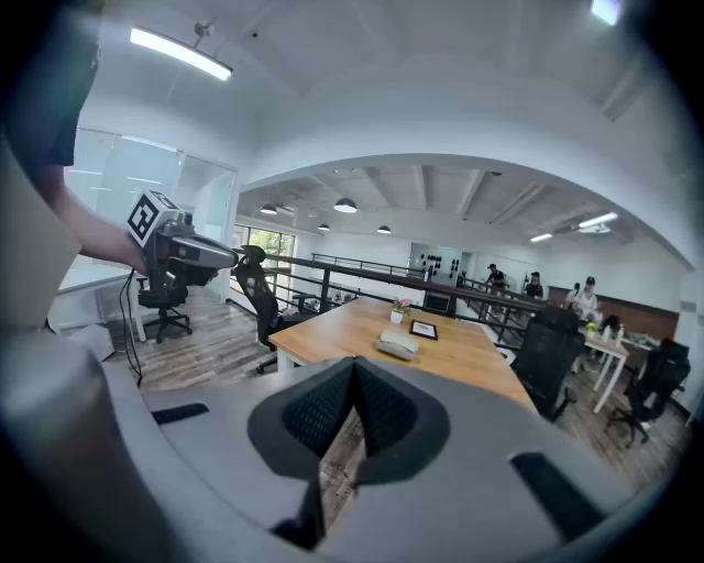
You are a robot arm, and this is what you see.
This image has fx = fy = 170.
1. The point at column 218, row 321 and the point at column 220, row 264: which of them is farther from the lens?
the point at column 218, row 321
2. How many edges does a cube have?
A cube has 12 edges.
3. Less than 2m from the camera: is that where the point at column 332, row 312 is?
yes
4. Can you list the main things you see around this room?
I can see a wooden table with a small potted flower on it, black office chairs, dark railings, ceiling lights, a hand holding a device with a black-and-white marker, and a few people in the background.
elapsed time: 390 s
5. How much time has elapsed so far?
390 seconds
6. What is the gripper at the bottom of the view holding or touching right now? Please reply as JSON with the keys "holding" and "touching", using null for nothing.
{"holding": null, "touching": null}
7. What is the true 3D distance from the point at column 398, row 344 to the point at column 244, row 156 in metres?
3.60m
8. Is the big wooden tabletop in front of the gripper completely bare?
No, there are a few items on it, including a small potted plant.
